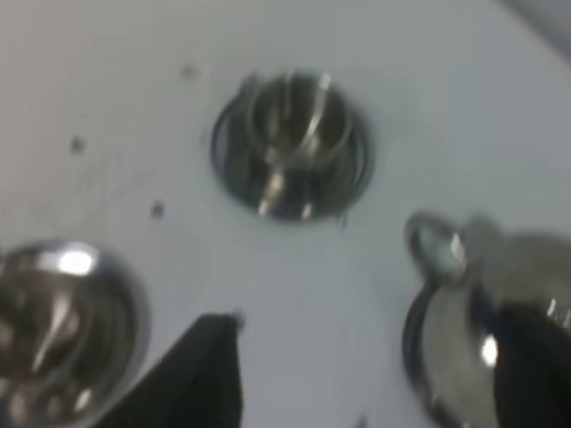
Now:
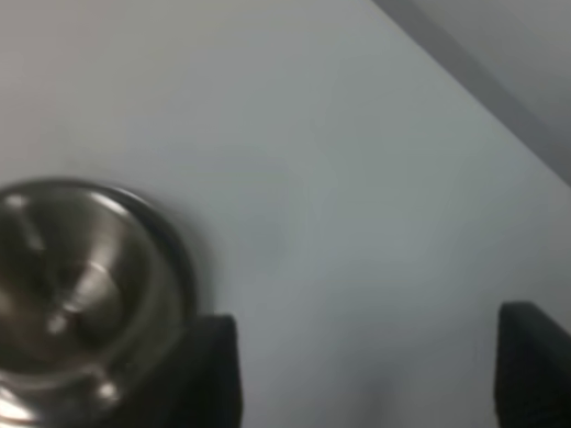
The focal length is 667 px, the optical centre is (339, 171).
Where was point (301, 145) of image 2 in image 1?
[423, 70]
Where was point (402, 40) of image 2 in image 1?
[490, 6]
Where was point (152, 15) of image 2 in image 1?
out of view
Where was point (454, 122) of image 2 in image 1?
[525, 57]
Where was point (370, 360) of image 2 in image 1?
[469, 191]
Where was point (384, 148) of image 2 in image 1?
[478, 73]
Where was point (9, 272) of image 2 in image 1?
[274, 119]
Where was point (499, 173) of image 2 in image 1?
[557, 89]
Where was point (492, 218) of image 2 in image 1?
[552, 116]
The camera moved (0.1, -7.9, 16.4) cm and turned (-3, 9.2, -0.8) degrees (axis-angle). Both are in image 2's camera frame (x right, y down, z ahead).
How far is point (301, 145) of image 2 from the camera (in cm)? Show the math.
In image 1: (423, 70)
Lens distortion: small
Corrected for the turn = (423, 70) rotated by (3, -9.2, 0.8) degrees = (317, 35)
Shift in y = 35 - 145 = -110 px
Pixels from centre = 35 - 171 = -136 px
Depth = (focal length * move down - pixels from centre * move ahead) / shift = (667 * (-7.9) - (-136) * 16.4) / (-110) = (-5269.3 - (-2230.4)) / (-110) = -3038.9 / (-110) = 27.6 cm
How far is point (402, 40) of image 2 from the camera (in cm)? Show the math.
In image 1: (490, 6)
Lens distortion: small
Corrected for the turn = (490, 6) rotated by (3, -9.2, 0.8) degrees = (384, -26)
Shift in y = -26 - 40 = -66 px
Pixels from centre = -26 - 171 = -197 px
Depth = (focal length * move down - pixels from centre * move ahead) / shift = (667 * (-7.9) - (-197) * 16.4) / (-66) = (-5269.3 - (-3230.8)) / (-66) = -2038.5 / (-66) = 30.9 cm
